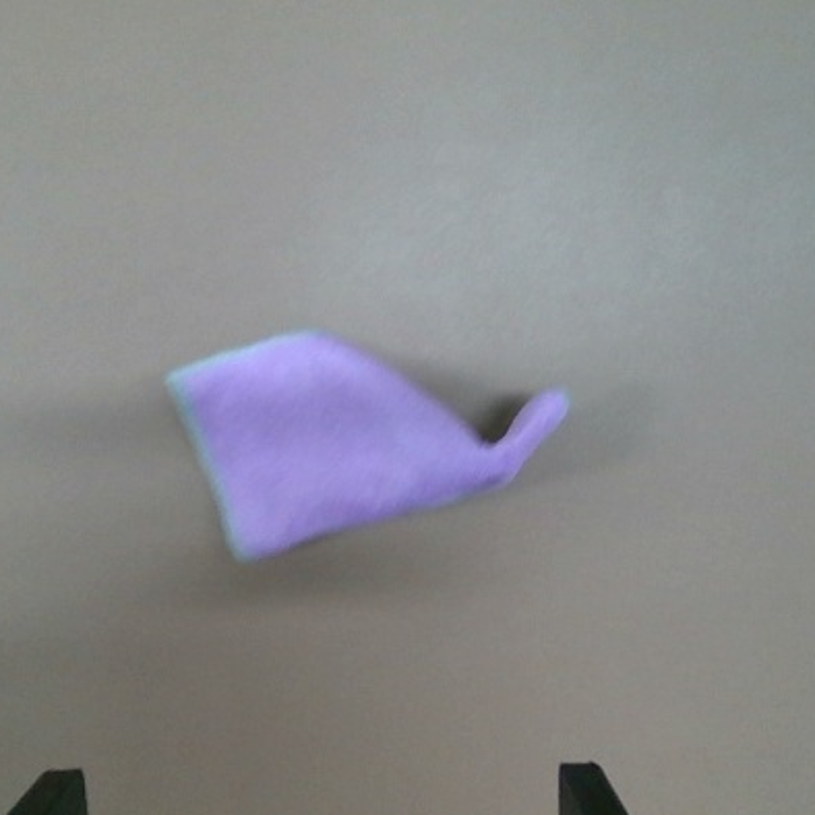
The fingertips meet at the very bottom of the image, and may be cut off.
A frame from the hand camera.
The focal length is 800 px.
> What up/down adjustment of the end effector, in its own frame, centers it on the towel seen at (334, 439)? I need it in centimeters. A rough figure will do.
up by 5 centimeters
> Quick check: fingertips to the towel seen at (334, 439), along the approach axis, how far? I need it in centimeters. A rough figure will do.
31 centimeters
